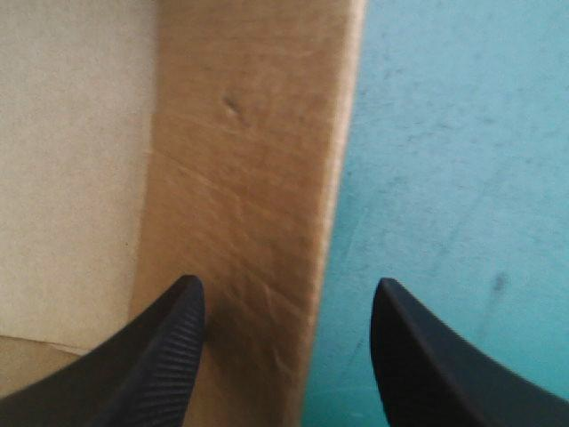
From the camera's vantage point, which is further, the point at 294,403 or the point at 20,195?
the point at 20,195

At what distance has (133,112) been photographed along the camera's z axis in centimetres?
19.1

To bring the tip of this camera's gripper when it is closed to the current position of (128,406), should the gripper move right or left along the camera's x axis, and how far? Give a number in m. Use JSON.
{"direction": "left", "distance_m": 0.025}

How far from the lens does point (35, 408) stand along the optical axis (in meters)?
0.062

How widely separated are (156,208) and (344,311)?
0.321 ft

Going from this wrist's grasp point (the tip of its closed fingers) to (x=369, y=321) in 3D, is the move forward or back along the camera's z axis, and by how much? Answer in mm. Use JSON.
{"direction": "forward", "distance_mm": 85}

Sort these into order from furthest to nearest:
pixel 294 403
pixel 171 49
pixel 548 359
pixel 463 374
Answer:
pixel 548 359 > pixel 171 49 > pixel 294 403 > pixel 463 374

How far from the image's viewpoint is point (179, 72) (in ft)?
0.561

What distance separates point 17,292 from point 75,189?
5.5 cm

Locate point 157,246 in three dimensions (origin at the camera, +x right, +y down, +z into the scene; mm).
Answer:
(-52, 22, 182)

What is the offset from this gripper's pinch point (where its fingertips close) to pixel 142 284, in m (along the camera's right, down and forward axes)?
(-0.063, 0.008, 0.070)

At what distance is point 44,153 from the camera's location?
193 mm

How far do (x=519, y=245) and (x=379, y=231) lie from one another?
0.064 meters

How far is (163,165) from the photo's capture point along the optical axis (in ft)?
0.594

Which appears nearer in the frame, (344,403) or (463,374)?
(463,374)

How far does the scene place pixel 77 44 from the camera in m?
0.187

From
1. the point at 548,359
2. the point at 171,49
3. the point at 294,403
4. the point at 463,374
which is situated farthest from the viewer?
the point at 548,359

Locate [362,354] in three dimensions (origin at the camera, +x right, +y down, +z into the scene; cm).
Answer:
(3.7, 7.7, 20.9)

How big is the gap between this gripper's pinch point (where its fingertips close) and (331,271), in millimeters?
84

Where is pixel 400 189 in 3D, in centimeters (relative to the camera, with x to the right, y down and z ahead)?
(5.3, -0.2, 19.8)

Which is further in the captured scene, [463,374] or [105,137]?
[105,137]

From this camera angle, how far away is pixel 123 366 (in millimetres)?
76

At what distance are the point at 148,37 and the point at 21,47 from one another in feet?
0.176

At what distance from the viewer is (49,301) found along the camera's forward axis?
7.98 inches

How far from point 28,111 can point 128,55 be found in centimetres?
5.0

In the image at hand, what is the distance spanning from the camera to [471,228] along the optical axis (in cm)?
20.1

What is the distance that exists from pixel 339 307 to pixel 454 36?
0.428 feet
